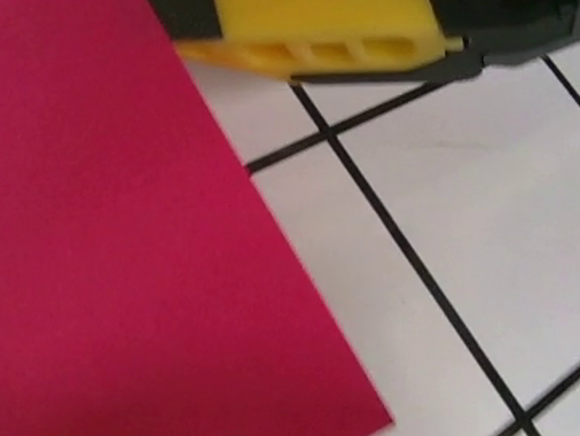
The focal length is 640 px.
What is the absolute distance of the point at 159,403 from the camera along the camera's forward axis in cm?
12.0

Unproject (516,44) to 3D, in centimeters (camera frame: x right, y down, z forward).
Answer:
(4.0, -3.0, 11.4)

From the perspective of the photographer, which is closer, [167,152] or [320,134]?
[167,152]

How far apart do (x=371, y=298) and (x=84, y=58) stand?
98 millimetres

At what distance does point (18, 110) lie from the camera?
135 millimetres

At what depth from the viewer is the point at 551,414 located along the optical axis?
0.180m

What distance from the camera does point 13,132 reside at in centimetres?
13.5

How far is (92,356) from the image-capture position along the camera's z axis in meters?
0.125

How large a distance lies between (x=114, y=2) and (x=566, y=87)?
0.175 m

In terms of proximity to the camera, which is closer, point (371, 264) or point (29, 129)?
point (29, 129)

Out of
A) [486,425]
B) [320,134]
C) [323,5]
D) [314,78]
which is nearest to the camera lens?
[323,5]

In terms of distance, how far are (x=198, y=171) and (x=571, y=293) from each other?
0.134 meters

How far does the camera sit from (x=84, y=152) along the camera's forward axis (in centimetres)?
13.0

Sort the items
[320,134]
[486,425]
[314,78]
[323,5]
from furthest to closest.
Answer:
[320,134]
[486,425]
[314,78]
[323,5]

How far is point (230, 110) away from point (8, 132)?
0.233ft

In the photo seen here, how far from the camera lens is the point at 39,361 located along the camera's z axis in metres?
0.127

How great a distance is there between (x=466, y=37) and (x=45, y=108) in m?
0.085

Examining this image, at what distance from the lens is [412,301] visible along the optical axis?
18.2 centimetres

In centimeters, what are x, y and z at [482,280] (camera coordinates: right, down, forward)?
(5.8, 1.9, 19.2)

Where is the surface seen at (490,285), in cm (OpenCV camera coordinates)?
(6.0, 2.0, 19.2)

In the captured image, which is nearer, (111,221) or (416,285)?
(111,221)

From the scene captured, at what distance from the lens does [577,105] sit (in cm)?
23.5
